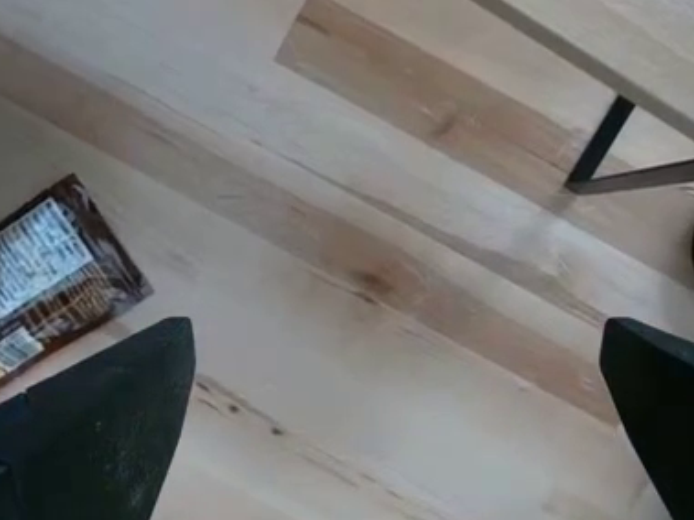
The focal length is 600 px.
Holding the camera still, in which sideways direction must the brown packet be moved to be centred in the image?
Right.

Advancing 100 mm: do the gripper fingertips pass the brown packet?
No.

